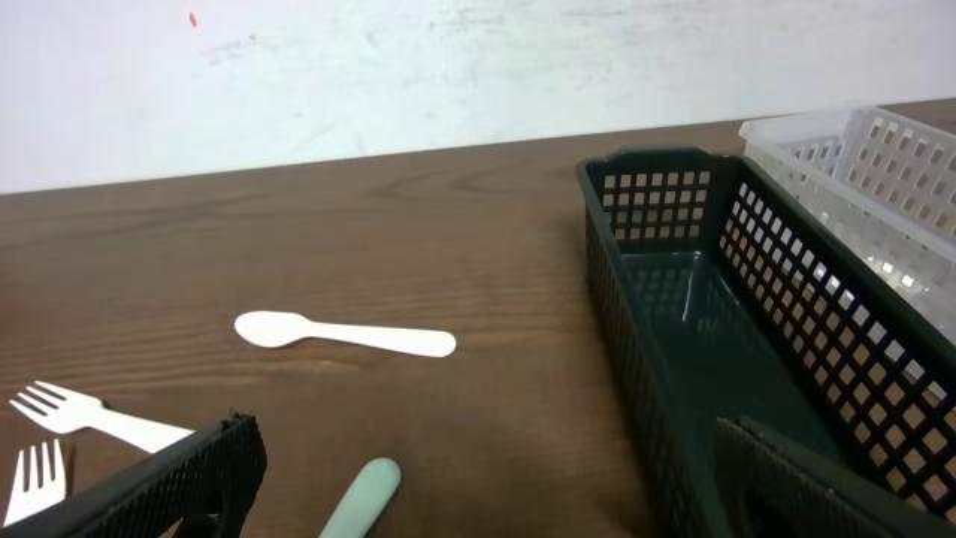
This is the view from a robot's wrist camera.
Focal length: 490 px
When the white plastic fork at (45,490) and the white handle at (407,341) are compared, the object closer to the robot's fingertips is the white handle.
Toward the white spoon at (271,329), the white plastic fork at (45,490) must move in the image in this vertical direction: up.
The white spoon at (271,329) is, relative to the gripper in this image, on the left.
